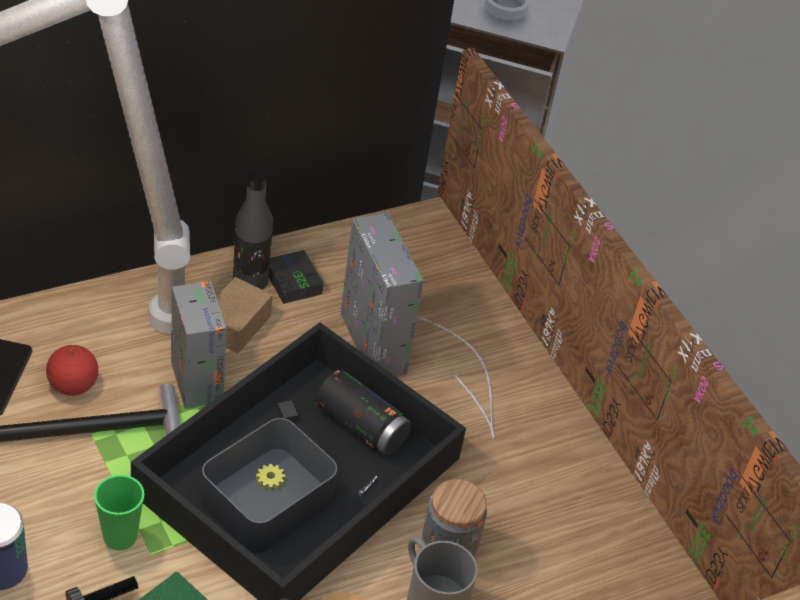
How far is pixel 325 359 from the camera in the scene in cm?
244.8

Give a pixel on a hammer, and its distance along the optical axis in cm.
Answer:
(101, 422), 229.8 cm

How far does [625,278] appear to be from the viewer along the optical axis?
7.409 feet

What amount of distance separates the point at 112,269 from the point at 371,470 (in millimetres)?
661

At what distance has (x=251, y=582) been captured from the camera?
2.13m

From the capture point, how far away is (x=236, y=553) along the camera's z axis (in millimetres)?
2113

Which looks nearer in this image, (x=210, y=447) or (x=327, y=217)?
(x=210, y=447)

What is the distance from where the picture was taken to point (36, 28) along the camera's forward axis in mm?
2048

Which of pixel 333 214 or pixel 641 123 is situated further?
pixel 641 123

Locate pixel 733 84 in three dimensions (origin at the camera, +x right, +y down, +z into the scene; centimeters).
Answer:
(97.4, -62.9, 447.8)

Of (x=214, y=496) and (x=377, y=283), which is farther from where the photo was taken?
(x=377, y=283)

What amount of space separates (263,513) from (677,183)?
220.8 centimetres

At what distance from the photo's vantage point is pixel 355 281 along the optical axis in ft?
8.00

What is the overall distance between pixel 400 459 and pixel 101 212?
0.68 metres

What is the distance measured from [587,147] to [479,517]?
2196 mm

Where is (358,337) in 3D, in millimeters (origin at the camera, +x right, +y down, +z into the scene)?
(-67, 61, 2475)

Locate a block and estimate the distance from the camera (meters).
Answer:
(287, 411), 2.361 meters

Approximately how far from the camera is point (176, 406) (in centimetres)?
233.9

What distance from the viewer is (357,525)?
2.17 m
